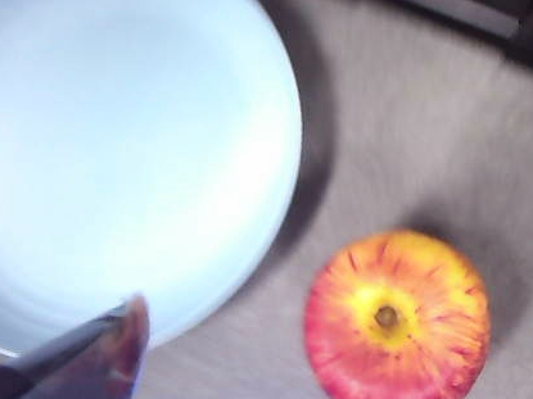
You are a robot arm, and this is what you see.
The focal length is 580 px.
Prompt: please estimate depth for the apple
[cm] Return JSON.
Response: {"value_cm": 19.5}

Prompt: Ignoring left-right and up-down, how far ahead of the fingers along the gripper's axis is the blue plate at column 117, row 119 in cm? Return JSON.
Response: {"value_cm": 15.9}

Prompt: gripper axis vs the apple: inside 2 cm? Return JSON.
Response: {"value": false}

Prompt: Give me the in-plane correction for aiming the gripper at the blue plate. [cm] Return JSON. Positive means right and up.
Response: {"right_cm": -11.2, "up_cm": 0.8}

